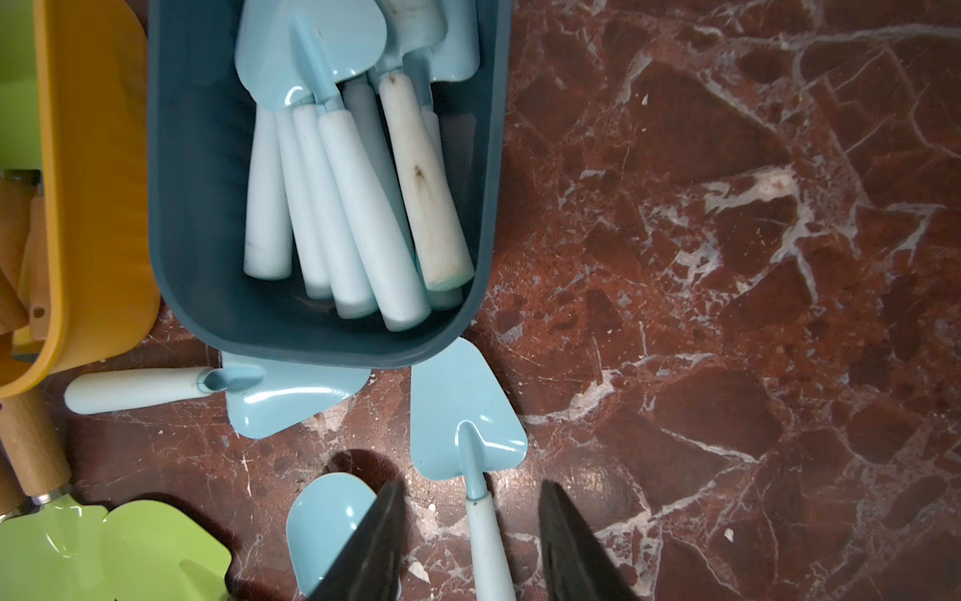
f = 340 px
Seen from the wrist camera, the loose blue shovel located at (467,416) is offset from the fingertips by 0.3 cm to the left.
For alignment with the blue box located at (197,312), the direction of travel is left.
Projected onto the approach axis, the distance from the fingertips to the blue box located at (197,312) comes to 8.5 cm.
